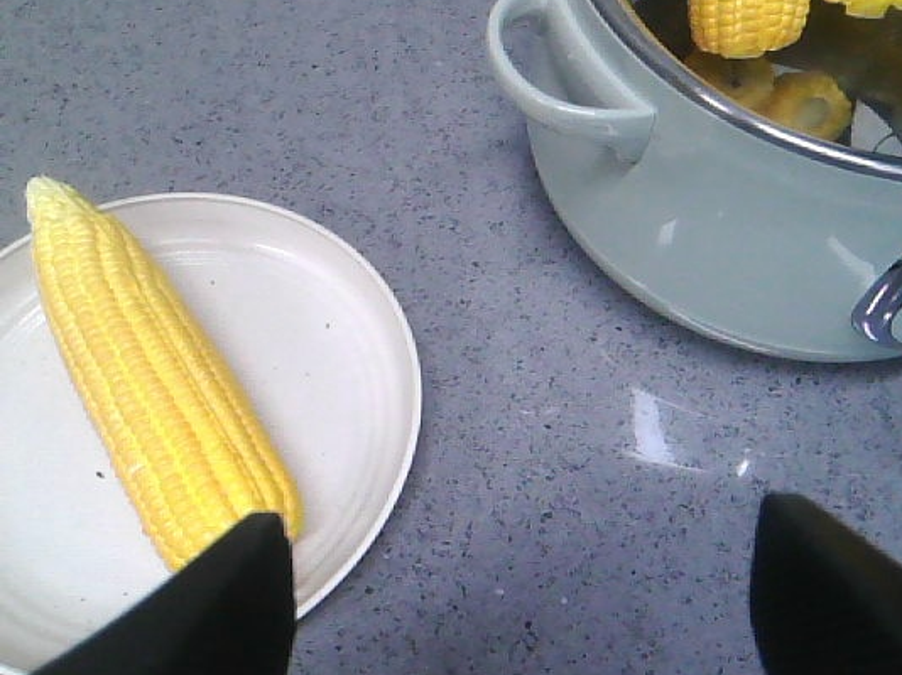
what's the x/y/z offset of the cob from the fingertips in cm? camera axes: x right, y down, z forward -10.9, 1.0, 15.8
